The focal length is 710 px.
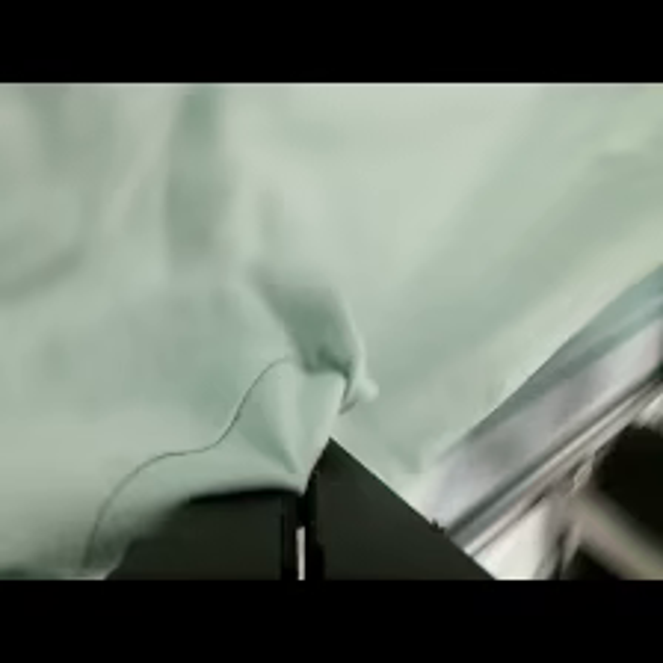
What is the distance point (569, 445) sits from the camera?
1.709ft

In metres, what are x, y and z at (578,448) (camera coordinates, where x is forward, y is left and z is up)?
(0.529, -0.201, -0.079)

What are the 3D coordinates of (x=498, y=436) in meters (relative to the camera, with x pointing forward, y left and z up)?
(0.449, -0.120, -0.059)

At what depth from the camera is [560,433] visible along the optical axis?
0.510 m

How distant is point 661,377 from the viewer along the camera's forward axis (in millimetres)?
608

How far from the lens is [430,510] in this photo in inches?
16.15

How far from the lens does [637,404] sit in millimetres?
584

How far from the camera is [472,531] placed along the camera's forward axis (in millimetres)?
449

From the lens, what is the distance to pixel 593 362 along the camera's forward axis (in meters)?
0.517

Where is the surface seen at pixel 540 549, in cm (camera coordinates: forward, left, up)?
(52.7, -17.1, -15.3)

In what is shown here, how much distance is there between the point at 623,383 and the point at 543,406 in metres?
0.124

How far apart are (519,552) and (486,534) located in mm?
58

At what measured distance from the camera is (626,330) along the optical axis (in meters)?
0.541

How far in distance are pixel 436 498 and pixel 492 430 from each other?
0.202 ft

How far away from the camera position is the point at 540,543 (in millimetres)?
525

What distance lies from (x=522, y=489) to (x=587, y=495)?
0.260 feet
